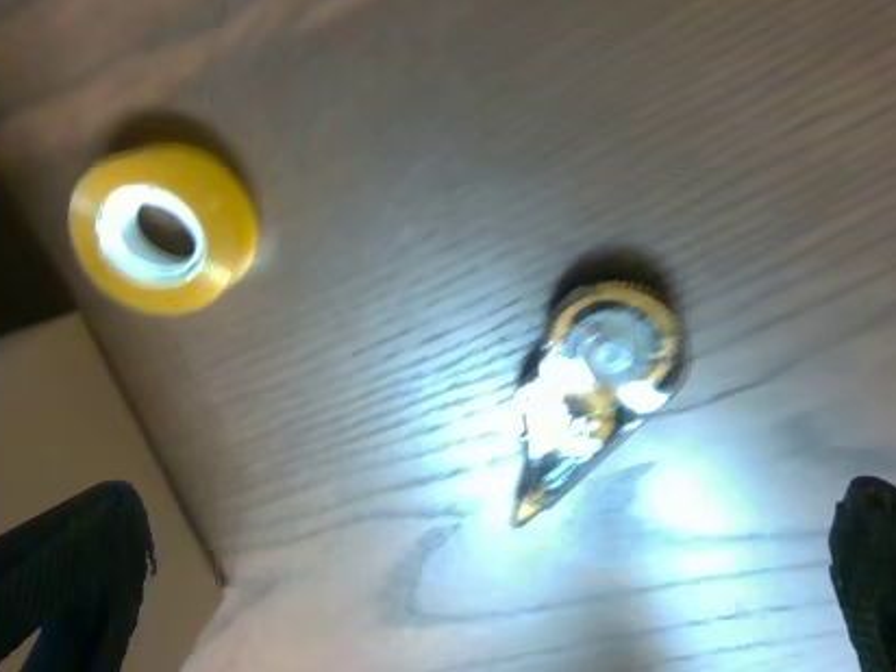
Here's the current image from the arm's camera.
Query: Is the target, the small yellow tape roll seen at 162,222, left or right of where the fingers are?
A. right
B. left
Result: B. left
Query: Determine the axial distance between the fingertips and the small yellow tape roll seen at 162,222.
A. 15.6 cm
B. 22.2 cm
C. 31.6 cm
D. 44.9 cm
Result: A. 15.6 cm
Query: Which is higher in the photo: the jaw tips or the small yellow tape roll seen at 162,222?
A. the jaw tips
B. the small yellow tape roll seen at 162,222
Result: B. the small yellow tape roll seen at 162,222
